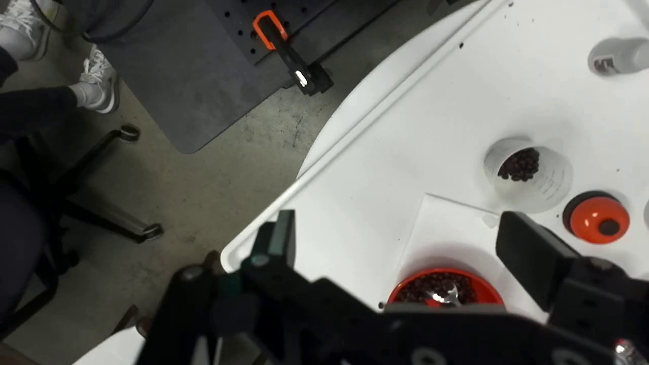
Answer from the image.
Say the depth of pixel (x=51, y=68). Use metres. Leave out the unit.

1.54

Estimate the camera's range to pixel (x=454, y=53). Use metres. Leave out the unit.

0.48

Now determine: pixel (x=460, y=225) or pixel (x=115, y=146), which is farther from the camera?

pixel (x=115, y=146)

If I drew a straight line from pixel (x=283, y=189) to pixel (x=51, y=68), how long would it be (metres)? Leave out the unit.

1.08

In this picture, how far from the camera is pixel (x=124, y=166) (metres)? Leave out the unit.

1.68

